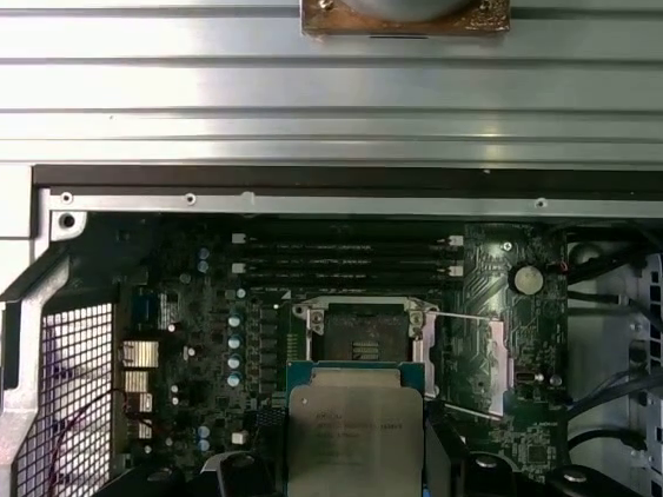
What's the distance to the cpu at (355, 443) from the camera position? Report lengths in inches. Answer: 5.9 inches
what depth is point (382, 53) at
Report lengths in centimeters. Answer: 35.8 centimeters
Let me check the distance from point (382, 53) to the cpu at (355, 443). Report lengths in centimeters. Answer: 29.9 centimeters
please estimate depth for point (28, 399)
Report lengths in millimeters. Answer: 195 millimeters
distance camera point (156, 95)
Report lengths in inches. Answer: 14.0 inches
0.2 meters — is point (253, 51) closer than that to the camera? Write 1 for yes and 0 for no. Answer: 0
